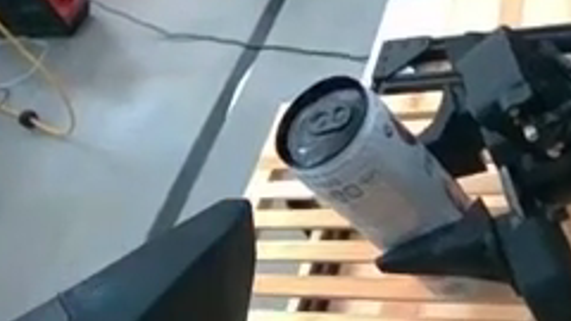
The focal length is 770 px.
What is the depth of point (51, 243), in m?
2.24
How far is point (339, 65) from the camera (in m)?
2.34
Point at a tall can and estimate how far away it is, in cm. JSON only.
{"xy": [348, 148], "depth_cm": 37.5}
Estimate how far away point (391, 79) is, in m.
0.86
